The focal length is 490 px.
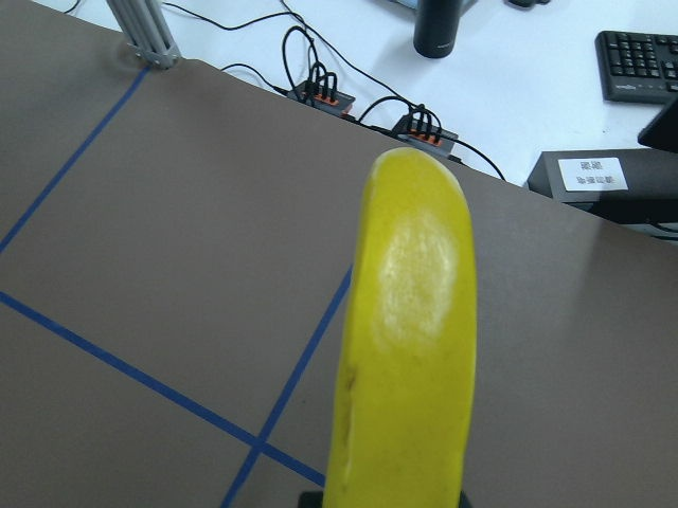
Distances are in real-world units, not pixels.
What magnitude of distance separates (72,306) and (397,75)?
1.954ft

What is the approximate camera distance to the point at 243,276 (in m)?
0.563

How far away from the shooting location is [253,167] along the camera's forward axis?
625 millimetres

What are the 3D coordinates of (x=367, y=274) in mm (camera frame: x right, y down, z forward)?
(7, 6, 124)

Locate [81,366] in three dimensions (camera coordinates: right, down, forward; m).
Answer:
(-0.279, 0.124, 0.527)

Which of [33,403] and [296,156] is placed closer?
[33,403]

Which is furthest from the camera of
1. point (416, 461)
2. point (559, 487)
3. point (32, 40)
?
point (32, 40)

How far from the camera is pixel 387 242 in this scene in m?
0.126

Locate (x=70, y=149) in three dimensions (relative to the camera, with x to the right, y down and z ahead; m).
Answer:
(-0.357, -0.136, 0.648)

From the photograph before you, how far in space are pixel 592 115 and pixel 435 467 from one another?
797 mm

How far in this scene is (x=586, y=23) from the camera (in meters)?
0.848

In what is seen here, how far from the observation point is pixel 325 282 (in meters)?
0.557

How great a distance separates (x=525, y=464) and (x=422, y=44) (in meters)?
0.652

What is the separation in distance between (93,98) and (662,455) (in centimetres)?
80.4

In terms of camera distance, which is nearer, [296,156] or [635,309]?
[635,309]

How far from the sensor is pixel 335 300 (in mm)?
548

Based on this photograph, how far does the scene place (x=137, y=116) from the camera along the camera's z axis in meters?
0.667

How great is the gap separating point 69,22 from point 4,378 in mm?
542

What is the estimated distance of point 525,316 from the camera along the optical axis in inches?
20.91

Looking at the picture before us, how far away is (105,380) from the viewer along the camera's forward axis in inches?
20.48

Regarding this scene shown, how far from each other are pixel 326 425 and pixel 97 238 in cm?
35.3

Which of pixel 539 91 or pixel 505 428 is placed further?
pixel 539 91

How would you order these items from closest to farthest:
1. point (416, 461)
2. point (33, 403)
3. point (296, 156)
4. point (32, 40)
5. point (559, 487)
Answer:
1. point (416, 461)
2. point (559, 487)
3. point (33, 403)
4. point (296, 156)
5. point (32, 40)
